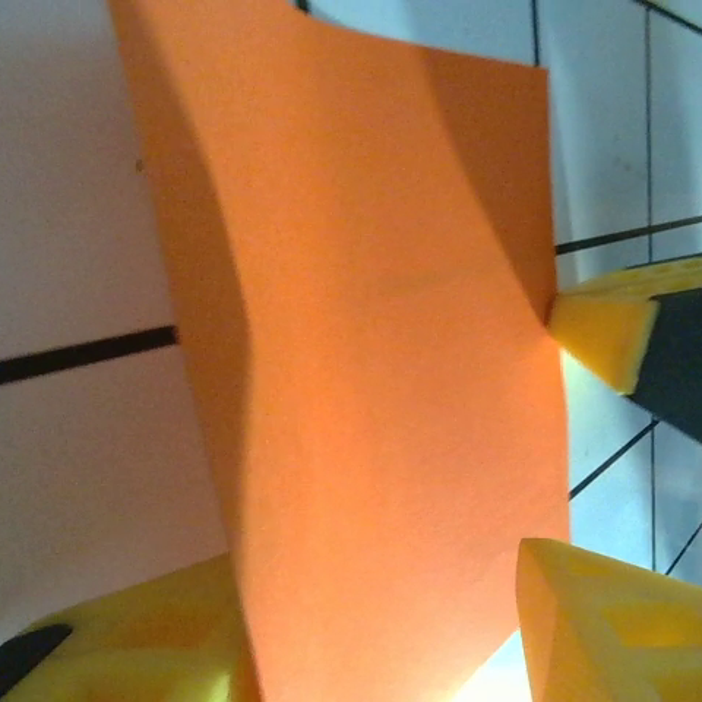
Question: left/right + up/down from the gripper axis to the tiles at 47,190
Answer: Left 5.9 centimeters, up 5.5 centimeters.

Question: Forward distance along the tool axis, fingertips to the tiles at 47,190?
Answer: 2.6 centimeters.

